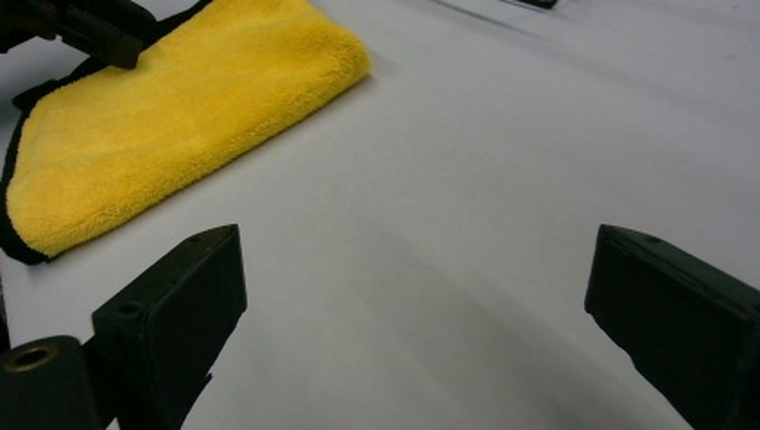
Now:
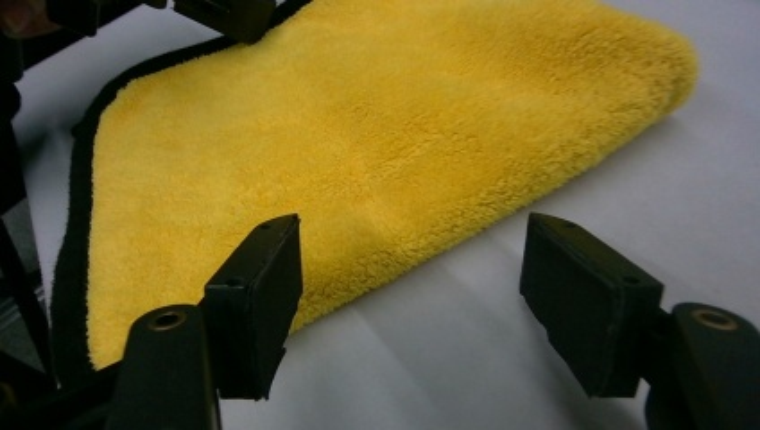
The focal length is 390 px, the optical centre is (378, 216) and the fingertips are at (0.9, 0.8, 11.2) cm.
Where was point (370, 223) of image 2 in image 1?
[191, 148]
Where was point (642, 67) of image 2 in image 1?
[335, 50]
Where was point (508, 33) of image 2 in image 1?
[277, 37]
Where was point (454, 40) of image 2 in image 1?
[251, 45]
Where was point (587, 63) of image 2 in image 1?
[313, 51]
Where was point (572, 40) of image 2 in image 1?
[304, 38]
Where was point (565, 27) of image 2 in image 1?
[301, 31]
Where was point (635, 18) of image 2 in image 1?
[330, 25]
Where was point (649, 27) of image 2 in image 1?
[336, 30]
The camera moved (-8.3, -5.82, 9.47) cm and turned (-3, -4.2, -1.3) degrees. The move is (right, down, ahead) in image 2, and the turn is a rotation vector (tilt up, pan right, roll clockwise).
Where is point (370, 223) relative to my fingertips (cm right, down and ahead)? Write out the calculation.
Same point in image 1: (191, 148)
Lens distortion: small
With the camera's turn undone = (191, 148) rotated by (3, 4.2, 1.3) degrees = (225, 125)
Shift in x = 225 - 370 = -145 px
Pixels from centre = 225 - 378 = -153 px
Depth = (focal length * move right - pixels from centre * move ahead) / shift = (390 * (-8.3) - (-153) * 9.47) / (-145) = (-3237 - (-1448.91)) / (-145) = -1788.09 / (-145) = 12.3 cm
Right of the camera = (x - centre x) * depth / focal length = (370 - 378) * 12.3 / 390 = -0.3 cm
Down from the camera = (y - centre y) * depth / focal length = (223 - 216) * 12.3 / 390 = 0.2 cm
Offset = (right, down, depth) - fingertips = (-0.3, 0.2, 12.3) - (0.9, 0.8, 11.2) = (-1.2, -0.6, 1.1) cm
Between the fingers? maybe
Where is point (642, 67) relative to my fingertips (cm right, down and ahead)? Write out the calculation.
Same point in image 1: (335, 50)
Lens distortion: small
With the camera's turn undone = (335, 50) rotated by (3, 4.2, 1.3) degrees = (367, 26)
Shift in x = 367 - 642 = -275 px
Pixels from centre = 367 - 378 = -11 px
Depth = (focal length * move right - pixels from centre * move ahead) / shift = (390 * (-8.3) - (-11) * 9.47) / (-275) = (-3237 - (-104.17)) / (-275) = -3132.83 / (-275) = 11.4 cm
Right of the camera = (x - centre x) * depth / focal length = (642 - 378) * 11.4 / 390 = 7.7 cm
Down from the camera = (y - centre y) * depth / focal length = (67 - 216) * 11.4 / 390 = -4.4 cm
Offset = (right, down, depth) - fingertips = (7.7, -4.4, 11.4) - (0.9, 0.8, 11.2) = (6.8, -5.2, 0.2) cm
Between the fingers? no
